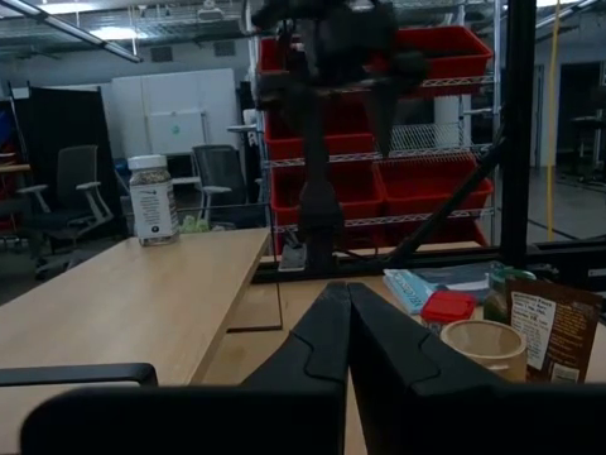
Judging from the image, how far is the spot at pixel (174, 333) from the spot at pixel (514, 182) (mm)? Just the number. 650
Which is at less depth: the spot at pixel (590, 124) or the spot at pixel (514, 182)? spot at pixel (514, 182)
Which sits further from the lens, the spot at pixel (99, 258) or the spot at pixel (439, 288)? spot at pixel (439, 288)
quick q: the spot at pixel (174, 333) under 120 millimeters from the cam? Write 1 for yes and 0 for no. 0
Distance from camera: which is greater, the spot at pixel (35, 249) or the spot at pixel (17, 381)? spot at pixel (35, 249)
